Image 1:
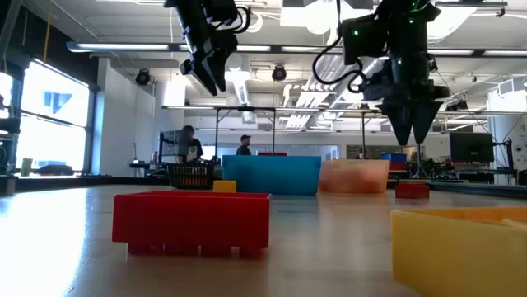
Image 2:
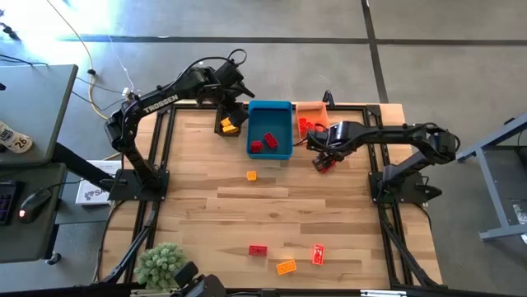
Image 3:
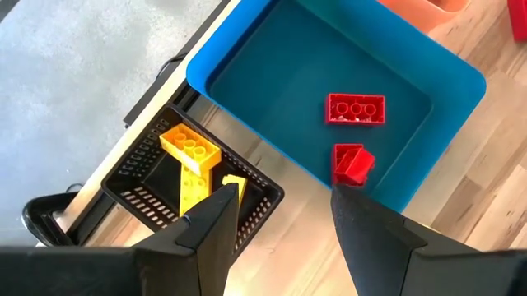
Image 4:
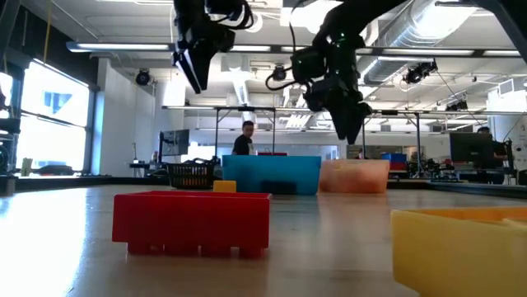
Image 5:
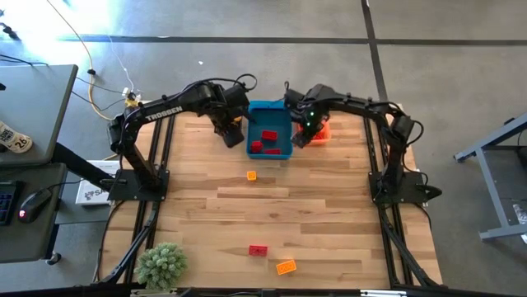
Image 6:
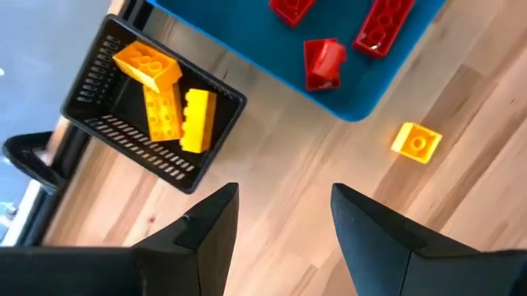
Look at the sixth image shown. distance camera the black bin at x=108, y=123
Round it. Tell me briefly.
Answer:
Somewhere near 29cm.
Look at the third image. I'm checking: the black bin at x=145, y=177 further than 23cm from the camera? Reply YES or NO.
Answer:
YES.
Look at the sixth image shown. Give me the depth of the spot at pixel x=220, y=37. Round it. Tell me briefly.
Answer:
Depth: 29cm.
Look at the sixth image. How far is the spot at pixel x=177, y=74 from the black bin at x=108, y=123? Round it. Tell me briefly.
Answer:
The distance is about 10cm.
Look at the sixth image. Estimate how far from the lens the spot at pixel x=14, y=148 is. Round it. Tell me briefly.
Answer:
I'd estimate 30cm.
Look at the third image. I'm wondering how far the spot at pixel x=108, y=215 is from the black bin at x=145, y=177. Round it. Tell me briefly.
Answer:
Straight line: 6cm.
